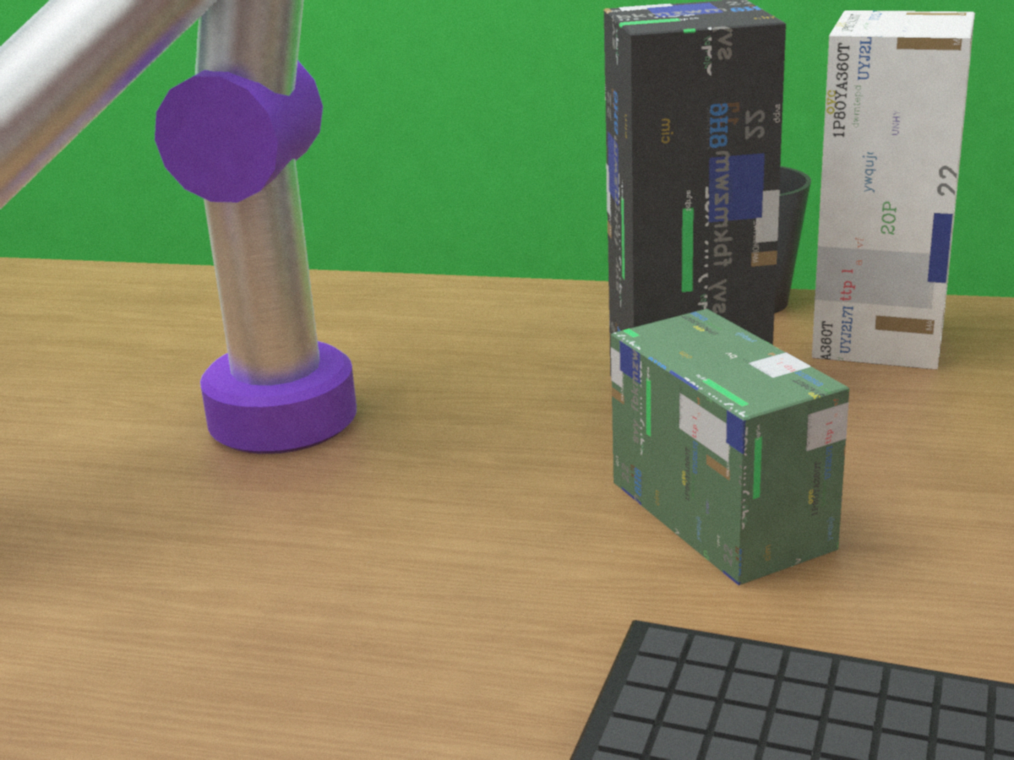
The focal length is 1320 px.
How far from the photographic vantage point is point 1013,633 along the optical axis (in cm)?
54.5

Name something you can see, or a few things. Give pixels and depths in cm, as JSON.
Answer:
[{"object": "box", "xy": [693, 161], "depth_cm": 66.1}]

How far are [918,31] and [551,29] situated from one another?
50.6 cm

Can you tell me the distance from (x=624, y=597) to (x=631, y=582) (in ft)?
0.040

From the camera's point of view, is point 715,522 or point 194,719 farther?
point 715,522

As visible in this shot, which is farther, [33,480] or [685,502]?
[33,480]

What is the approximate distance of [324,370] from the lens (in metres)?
0.732

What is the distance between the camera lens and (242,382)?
2.373ft

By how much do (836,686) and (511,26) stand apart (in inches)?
31.85

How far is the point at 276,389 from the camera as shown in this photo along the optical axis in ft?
2.338

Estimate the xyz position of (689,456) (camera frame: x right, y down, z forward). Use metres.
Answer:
(0.083, 0.035, 0.597)

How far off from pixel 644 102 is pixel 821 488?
8.15 inches

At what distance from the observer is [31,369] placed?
840 mm

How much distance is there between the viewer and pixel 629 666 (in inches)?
20.33

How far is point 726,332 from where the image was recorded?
2.067ft

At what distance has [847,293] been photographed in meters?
0.771

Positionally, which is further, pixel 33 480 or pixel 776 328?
pixel 776 328

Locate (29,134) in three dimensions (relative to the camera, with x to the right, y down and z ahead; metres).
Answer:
(-0.212, -0.109, 0.584)
